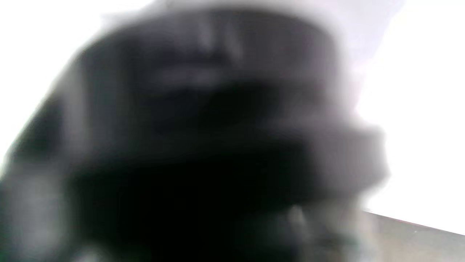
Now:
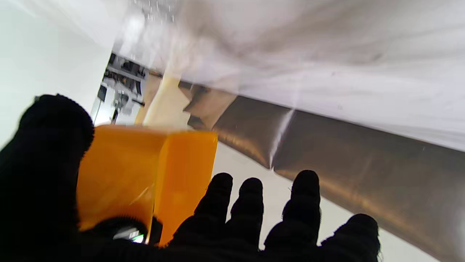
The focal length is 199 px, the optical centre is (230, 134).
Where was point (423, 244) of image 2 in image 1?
out of view
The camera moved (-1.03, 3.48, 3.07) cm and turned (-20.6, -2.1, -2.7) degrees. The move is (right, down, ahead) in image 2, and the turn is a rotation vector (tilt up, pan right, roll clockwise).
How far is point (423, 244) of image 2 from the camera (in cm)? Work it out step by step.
Match in image 1: out of view, so can't triangulate
Depth by eye ≈ 34.3 cm
